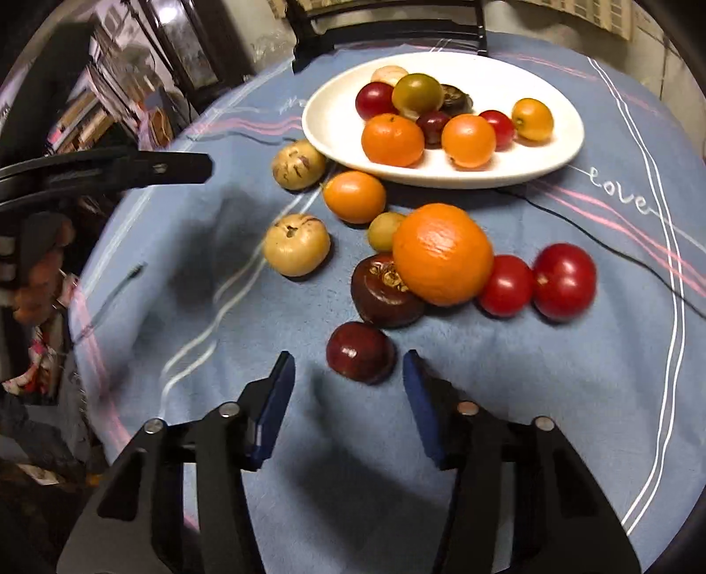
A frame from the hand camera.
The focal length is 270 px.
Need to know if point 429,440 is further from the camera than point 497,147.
No.
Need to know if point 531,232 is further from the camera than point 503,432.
Yes.
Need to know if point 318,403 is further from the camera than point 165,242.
No.
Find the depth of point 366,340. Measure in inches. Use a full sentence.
Point 366,340 has a depth from the camera of 4.7 inches.
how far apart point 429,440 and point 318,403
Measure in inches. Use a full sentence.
Point 429,440 and point 318,403 sit about 2.9 inches from each other.
